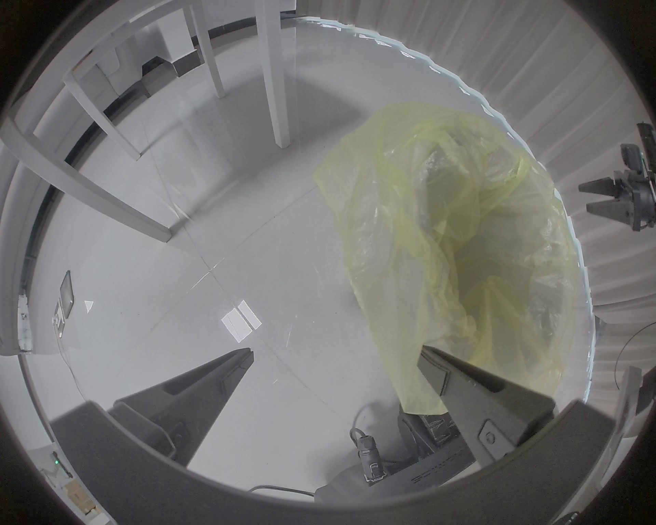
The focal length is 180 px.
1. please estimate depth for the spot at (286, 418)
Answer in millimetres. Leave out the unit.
260
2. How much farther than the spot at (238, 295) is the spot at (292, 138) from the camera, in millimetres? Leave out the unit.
73
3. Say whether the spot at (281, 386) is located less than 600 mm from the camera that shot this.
Yes.
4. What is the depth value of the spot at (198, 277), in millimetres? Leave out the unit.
292
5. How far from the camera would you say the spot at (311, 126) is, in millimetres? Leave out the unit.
381
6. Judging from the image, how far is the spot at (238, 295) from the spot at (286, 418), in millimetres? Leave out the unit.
251
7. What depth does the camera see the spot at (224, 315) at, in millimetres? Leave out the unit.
285
